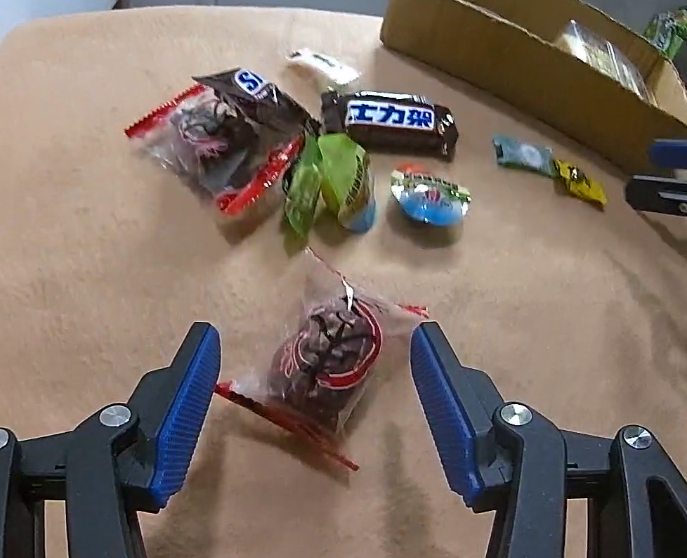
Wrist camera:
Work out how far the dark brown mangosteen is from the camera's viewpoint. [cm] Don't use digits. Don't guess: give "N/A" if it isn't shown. N/A
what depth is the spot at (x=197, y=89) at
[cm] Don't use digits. twenty-two centimetres
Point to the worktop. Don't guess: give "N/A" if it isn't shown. (x=42, y=315)
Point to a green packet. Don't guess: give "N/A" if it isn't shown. (x=331, y=185)
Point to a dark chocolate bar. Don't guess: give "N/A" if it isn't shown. (x=397, y=119)
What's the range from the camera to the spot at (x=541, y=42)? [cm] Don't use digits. twenty-three centimetres
